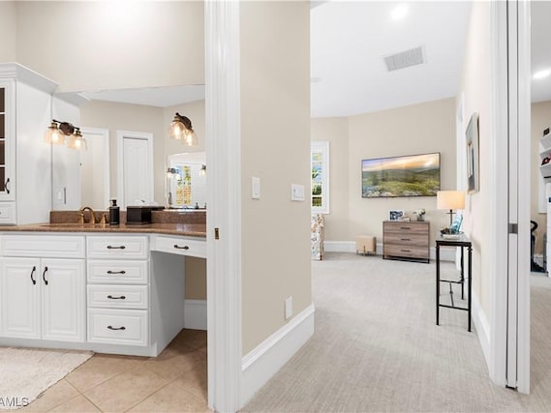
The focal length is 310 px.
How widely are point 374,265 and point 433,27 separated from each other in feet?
11.5

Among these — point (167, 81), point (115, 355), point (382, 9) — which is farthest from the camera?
point (382, 9)

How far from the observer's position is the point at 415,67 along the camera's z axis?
4494mm

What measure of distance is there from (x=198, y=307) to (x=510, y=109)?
257cm

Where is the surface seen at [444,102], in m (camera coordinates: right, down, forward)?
(3.12, -1.93, 5.84)

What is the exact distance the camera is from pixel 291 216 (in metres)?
2.26

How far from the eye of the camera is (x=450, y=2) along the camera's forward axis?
9.99 feet

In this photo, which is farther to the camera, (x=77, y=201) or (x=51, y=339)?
(x=77, y=201)

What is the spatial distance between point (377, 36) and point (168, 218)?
311cm

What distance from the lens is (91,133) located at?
289 cm

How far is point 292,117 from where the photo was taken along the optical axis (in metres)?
2.28

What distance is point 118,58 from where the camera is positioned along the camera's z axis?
8.90 ft

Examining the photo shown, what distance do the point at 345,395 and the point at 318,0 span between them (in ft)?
9.33

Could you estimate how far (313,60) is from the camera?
432 centimetres

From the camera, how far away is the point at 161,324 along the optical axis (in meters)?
2.26

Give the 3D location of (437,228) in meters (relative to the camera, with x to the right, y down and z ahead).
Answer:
(3.04, 0.42, 5.95)

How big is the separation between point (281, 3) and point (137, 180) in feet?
6.06

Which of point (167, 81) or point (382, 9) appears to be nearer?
point (167, 81)

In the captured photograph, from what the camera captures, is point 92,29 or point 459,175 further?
point 459,175

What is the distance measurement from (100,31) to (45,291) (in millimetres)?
2205

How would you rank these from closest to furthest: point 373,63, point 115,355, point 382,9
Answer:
point 115,355 → point 382,9 → point 373,63

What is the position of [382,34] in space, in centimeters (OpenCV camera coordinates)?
(123, -197, 361)

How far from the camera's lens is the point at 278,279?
2.06 metres
